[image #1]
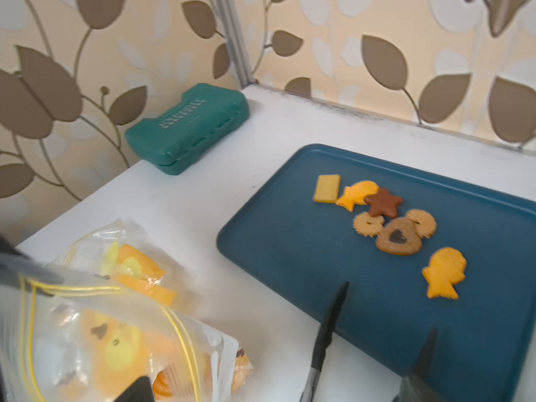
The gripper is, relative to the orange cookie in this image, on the left.
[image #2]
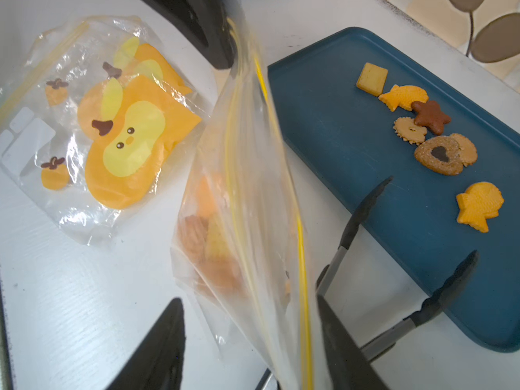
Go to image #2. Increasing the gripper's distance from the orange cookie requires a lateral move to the left.
